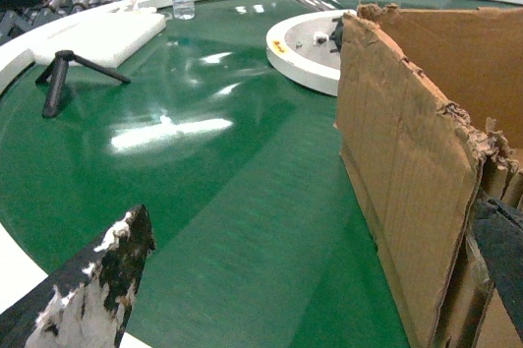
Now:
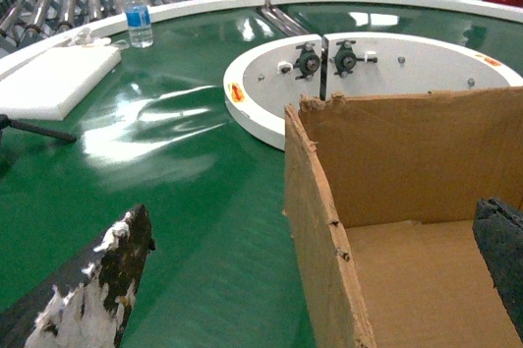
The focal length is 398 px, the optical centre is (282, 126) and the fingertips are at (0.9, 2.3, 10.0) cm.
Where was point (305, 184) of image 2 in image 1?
[367, 65]
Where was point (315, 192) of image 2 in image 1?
[383, 53]
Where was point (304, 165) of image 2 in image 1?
[367, 47]
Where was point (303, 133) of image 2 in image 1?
[365, 21]
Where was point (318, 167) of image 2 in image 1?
[385, 36]
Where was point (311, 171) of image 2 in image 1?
[377, 42]
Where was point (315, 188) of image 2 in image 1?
[383, 49]
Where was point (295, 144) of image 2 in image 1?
[356, 36]
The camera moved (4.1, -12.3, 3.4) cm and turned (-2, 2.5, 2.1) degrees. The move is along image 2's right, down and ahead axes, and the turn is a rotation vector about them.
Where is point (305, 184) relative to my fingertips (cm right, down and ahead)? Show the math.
Same point in image 1: (367, 65)
Lens distortion: small
Without the rotation = (367, 65) rotated by (2, -2.5, -2.1) degrees = (347, 49)
Disparity in y = 49 − 184 = -135 px
Pixels from centre = 49 − 126 = -77 px
Depth = (focal length × move down − pixels from centre × move ahead) / disparity = (398 × (-12.3) − (-77) × 3.4) / (-135) = (-4895.4 − (-261.8)) / (-135) = -4633.6 / (-135) = 34.3 cm
Right of the camera = (x − centre x) × depth / focal length = (305 − 282) × 34.3 / 398 = 2.0 cm
Down from the camera = (y − centre y) × depth / focal length = (184 − 126) × 34.3 / 398 = 5.0 cm
Offset = (right, down, depth) − fingertips = (2.0, 5.0, 34.3) − (0.9, 2.3, 10.0) = (1.1, 2.7, 24.3) cm
If I closed now, would that point be between the fingertips? no
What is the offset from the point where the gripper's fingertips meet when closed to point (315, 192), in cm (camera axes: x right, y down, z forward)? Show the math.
Same point in image 1: (383, 53)
Lens distortion: small
Without the rotation = (383, 53) rotated by (2, -2.5, -2.1) degrees = (362, 36)
Disparity in y = 36 − 192 = -156 px
Pixels from centre = 36 − 126 = -90 px
Depth = (focal length × move down − pixels from centre × move ahead) / disparity = (398 × (-12.3) − (-90) × 3.4) / (-156) = (-4895.4 − (-306)) / (-156) = -4589.4 / (-156) = 29.4 cm
Right of the camera = (x − centre x) × depth / focal length = (315 − 282) × 29.4 / 398 = 2.4 cm
Down from the camera = (y − centre y) × depth / focal length = (192 − 126) × 29.4 / 398 = 4.9 cm
Offset = (right, down, depth) − fingertips = (2.4, 4.9, 29.4) − (0.9, 2.3, 10.0) = (1.5, 2.6, 19.4) cm
If I closed now, would that point be between the fingertips? no
